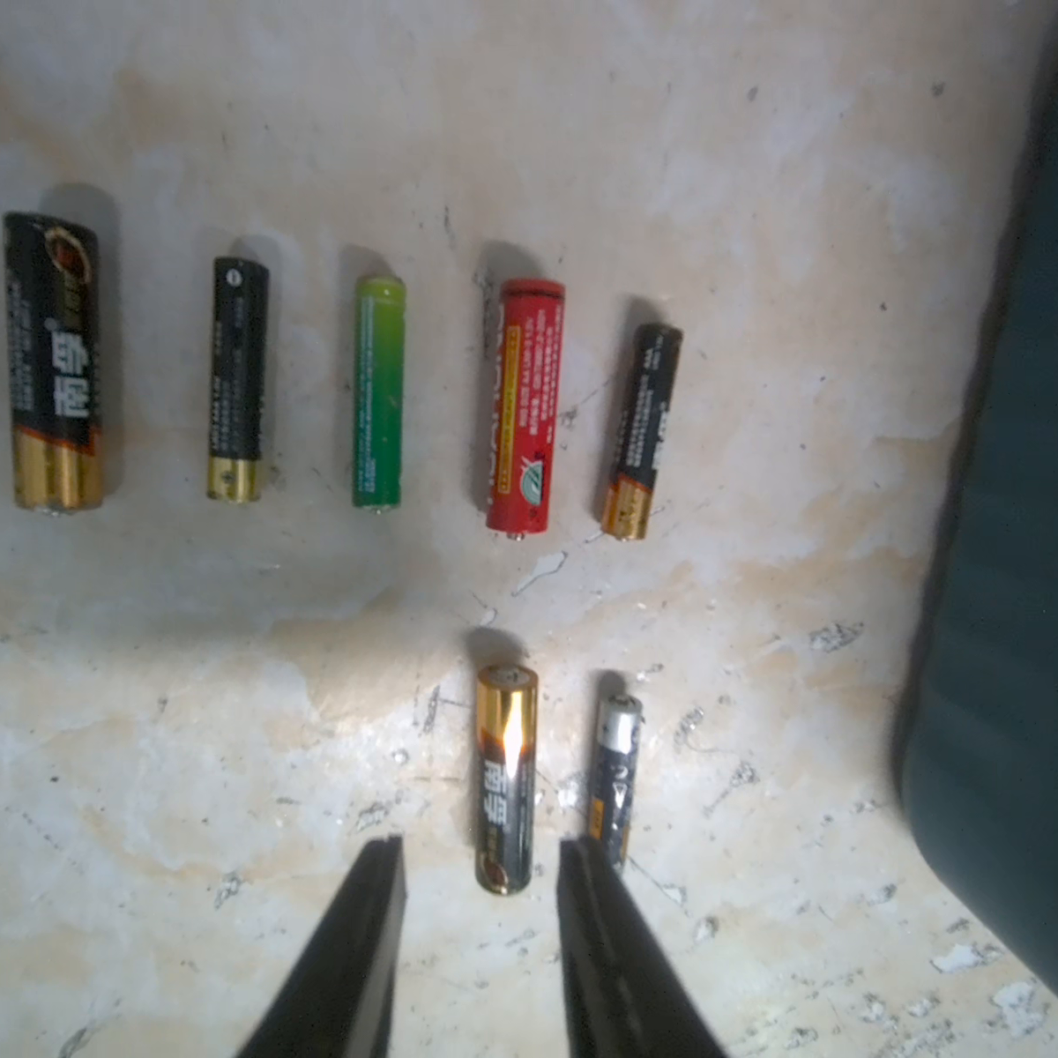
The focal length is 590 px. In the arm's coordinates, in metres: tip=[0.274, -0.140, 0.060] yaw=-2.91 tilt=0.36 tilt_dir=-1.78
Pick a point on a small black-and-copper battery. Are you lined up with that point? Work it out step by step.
Small black-and-copper battery: pixel (509, 689)
Where the gripper would land: (468, 738)
Offset right in the image ≈ 0.009 m
Offset up in the image ≈ 0.012 m
Image right, in the arm's axes = (cos(yaw), sin(yaw)) = (cos(-2.91), sin(-2.91)) = (-0.973, -0.230)
Image up, in the arm's axes = (-sin(yaw), cos(yaw)) = (0.230, -0.973)
Move = offset right × image right + offset up × image up = 0.009 × (-0.973, -0.230) + 0.012 × (0.230, -0.973) = (-0.006, -0.014) m
Goal = tip + move = (0.274, -0.140) + (-0.006, -0.014) = (0.268, -0.154) m
Distance to move = √((-0.006)² + (-0.014)²) = 0.015 m
Lined up (within 0.02 m)? 0.015 < 0.02, so yes
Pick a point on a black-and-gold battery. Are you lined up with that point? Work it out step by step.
Black-and-gold battery: pixel (644, 420)
Where the gripper would land: (468, 738)
Offset right in the image ≈ 0.038 m
Offset up in the image ≈ 0.067 m
Image right, in the arm's axes = (cos(yaw), sin(yaw)) = (cos(-2.91), sin(-2.91)) = (-0.973, -0.230)
Image up, in the arm's axes = (-sin(yaw), cos(yaw)) = (0.230, -0.973)
Move = offset right × image right + offset up × image up = 0.038 × (-0.973, -0.230) + 0.067 × (0.230, -0.973) = (-0.022, -0.074) m
Goal = tip + move = (0.274, -0.140) + (-0.022, -0.074) = (0.252, -0.214) m
Distance to move = √((-0.022)² + (-0.074)²) = 0.077 m
Lined up (within 0.02 m)? 0.077 ≥ 0.02, so no
